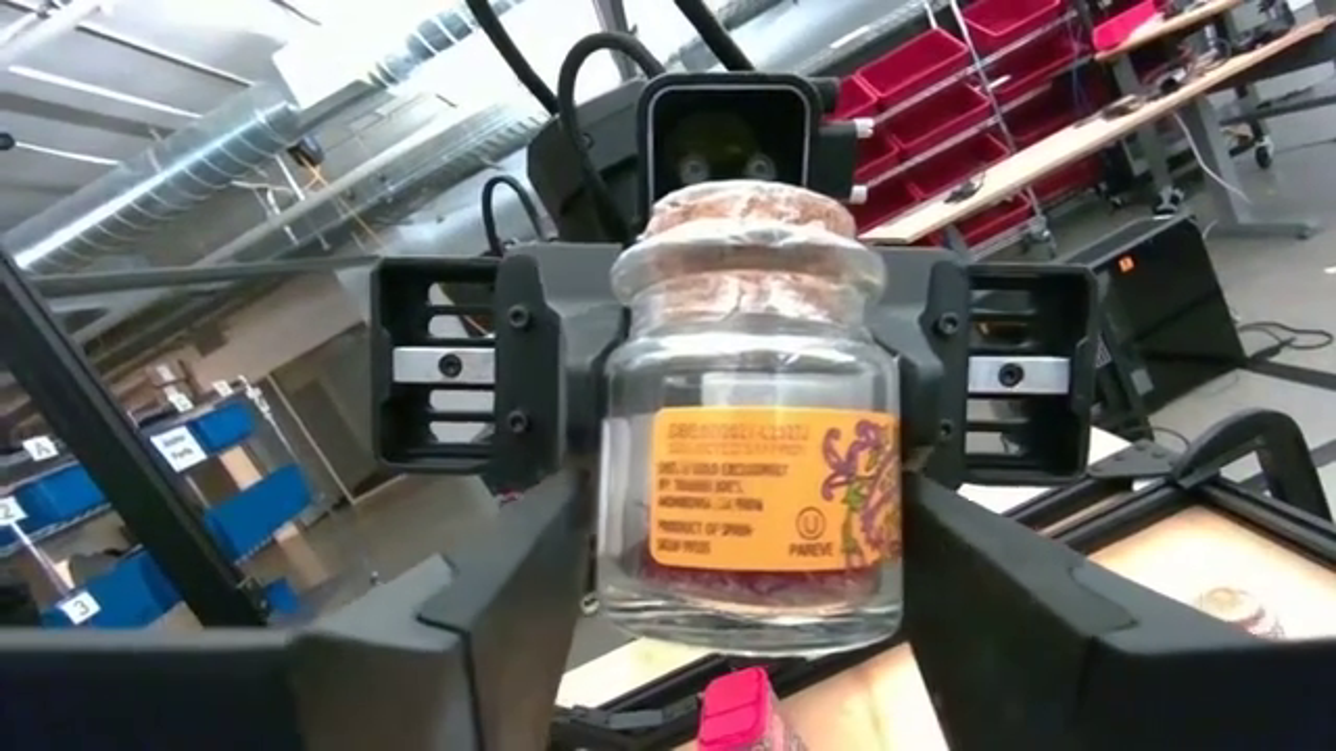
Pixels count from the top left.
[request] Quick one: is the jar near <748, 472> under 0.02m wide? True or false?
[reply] false
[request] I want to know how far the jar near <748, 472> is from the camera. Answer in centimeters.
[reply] Roughly 8.0cm from the viewpoint.
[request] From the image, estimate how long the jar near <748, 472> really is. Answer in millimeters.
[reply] It's 62mm long.
